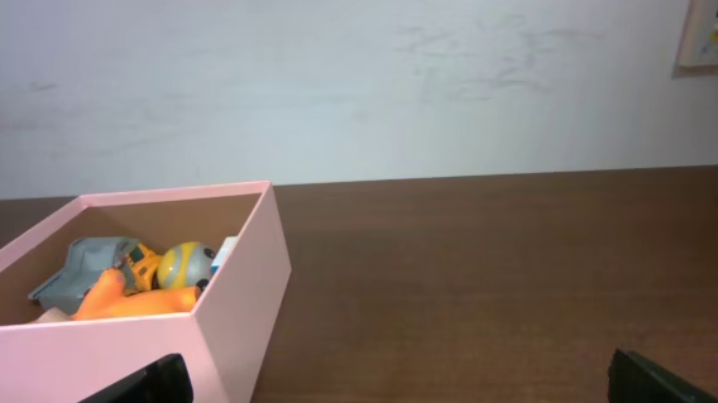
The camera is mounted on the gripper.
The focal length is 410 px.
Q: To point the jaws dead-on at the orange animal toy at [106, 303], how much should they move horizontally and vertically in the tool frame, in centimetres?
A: 20.1 centimetres to the left, then 9.9 centimetres down
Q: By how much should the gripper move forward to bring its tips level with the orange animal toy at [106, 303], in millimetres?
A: around 167 millimetres
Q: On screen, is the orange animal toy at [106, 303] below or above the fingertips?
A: above
